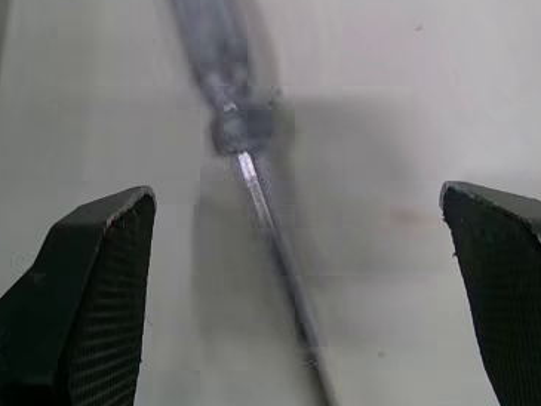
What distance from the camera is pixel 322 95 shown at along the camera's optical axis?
0.117 meters

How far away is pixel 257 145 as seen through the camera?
0.380 ft

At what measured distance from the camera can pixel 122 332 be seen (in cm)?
7.9

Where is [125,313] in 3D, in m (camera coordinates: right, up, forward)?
(-0.021, -0.016, 0.083)

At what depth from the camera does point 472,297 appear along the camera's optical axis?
0.102 m

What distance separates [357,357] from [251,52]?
0.208 feet

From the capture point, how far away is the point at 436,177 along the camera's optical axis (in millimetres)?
114

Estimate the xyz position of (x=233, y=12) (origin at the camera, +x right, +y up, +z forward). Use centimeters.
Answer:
(-0.8, 4.0, 11.9)

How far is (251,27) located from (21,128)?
53 millimetres

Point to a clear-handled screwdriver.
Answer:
(218,52)

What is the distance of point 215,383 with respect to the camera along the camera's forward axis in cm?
11.1

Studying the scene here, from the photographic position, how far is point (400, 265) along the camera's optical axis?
112 mm

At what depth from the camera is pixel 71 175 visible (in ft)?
0.385

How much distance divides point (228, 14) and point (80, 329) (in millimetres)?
78

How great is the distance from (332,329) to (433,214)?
2.9 centimetres
